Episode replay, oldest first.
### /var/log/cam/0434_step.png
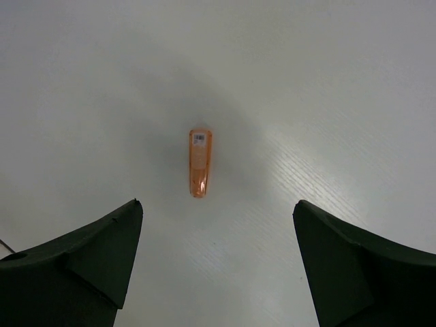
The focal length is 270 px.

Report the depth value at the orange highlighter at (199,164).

12.8 inches

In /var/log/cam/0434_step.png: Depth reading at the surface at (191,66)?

12.9 inches

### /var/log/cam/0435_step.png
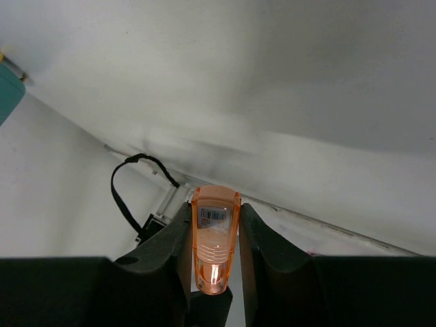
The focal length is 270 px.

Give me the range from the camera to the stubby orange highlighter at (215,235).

5.7 inches

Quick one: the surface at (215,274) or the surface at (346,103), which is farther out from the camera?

the surface at (215,274)

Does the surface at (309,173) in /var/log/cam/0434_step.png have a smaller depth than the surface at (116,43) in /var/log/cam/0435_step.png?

no

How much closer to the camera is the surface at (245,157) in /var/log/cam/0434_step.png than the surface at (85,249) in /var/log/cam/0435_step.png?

18.3 inches

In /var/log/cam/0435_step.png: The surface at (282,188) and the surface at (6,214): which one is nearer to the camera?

the surface at (282,188)

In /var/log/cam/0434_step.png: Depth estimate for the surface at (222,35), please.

12.6 inches

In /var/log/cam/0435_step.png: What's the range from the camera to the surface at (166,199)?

20.6 inches

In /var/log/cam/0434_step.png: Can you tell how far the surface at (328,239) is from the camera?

4.0 inches

